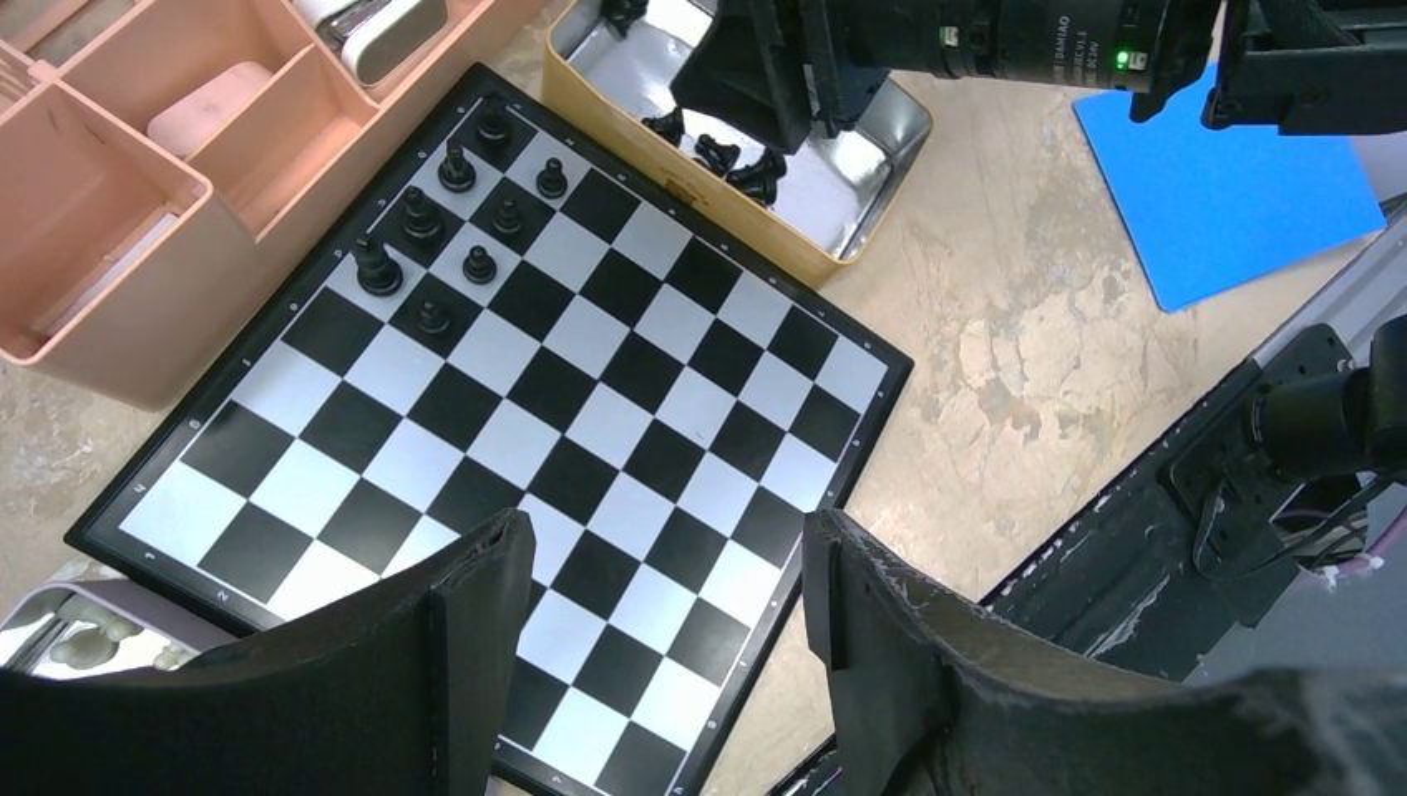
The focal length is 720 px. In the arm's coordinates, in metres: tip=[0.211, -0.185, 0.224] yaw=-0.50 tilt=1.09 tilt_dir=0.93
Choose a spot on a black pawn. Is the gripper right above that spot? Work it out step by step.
Black pawn: at (481, 269)
Where the gripper would land: (587, 556)
Gap right in the picture ≈ -0.056 m
Gap up in the picture ≈ 0.130 m
Picture right, in the arm's axes = (cos(yaw), sin(yaw)) = (cos(-0.50), sin(-0.50)) = (0.878, -0.479)
Picture up, in the arm's axes = (-sin(yaw), cos(yaw)) = (0.479, 0.878)
Move = gap right × picture right + gap up × picture up = -0.056 × (0.878, -0.479) + 0.130 × (0.479, 0.878) = (0.013, 0.141) m
Goal = tip + move = (0.211, -0.185) + (0.013, 0.141) = (0.224, -0.044) m
Length of the move = √(0.013² + 0.141²) = 0.142 m
Lined up (within 0.02 m)? 0.142 ≥ 0.02, so no
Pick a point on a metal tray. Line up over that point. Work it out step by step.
Metal tray: at (842, 181)
Where the gripper would land: (587, 556)
Gap right in the picture ≈ 0.141 m
Gap up in the picture ≈ 0.219 m
Picture right, in the arm's axes = (cos(yaw), sin(yaw)) = (cos(-0.50), sin(-0.50)) = (0.878, -0.479)
Picture up, in the arm's axes = (-sin(yaw), cos(yaw)) = (0.479, 0.878)
Move = gap right × picture right + gap up × picture up = 0.141 × (0.878, -0.479) + 0.219 × (0.479, 0.878) = (0.229, 0.125) m
Goal = tip + move = (0.211, -0.185) + (0.229, 0.125) = (0.440, -0.060) m
Length of the move = √(0.229² + 0.125²) = 0.261 m
Lined up already (within 0.02 m)? 0.261 ≥ 0.02, so no
